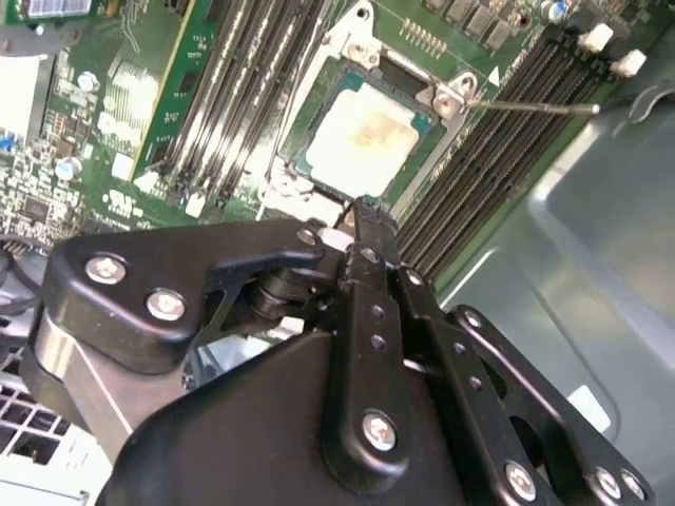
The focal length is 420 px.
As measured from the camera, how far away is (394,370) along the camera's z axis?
0.252 feet

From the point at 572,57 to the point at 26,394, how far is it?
1.076 ft

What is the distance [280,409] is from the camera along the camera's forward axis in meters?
0.065

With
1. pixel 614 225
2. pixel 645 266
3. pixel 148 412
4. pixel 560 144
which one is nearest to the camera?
pixel 148 412

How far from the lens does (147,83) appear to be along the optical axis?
0.186 metres

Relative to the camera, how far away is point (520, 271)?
204mm

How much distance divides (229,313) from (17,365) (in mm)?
218

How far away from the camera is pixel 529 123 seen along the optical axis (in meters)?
0.199

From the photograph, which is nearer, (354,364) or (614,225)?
(354,364)

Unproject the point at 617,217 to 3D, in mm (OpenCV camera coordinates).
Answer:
(115, -14, 169)

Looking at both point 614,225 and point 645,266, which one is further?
point 614,225

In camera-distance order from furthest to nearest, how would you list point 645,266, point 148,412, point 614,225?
point 614,225, point 645,266, point 148,412

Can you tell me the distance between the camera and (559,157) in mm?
210

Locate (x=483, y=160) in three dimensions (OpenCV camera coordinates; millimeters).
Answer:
(74, -45, 208)

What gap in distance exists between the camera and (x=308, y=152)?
19.7 centimetres

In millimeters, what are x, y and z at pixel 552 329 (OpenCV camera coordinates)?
(90, 33, 173)

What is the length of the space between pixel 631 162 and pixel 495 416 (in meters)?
0.153

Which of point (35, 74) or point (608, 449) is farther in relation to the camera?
point (35, 74)

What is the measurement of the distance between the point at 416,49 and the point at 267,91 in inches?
2.67

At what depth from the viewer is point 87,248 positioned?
71mm

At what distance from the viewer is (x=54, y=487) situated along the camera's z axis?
0.703 ft

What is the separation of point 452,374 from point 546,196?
0.162 meters

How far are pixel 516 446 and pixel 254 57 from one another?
0.173 metres
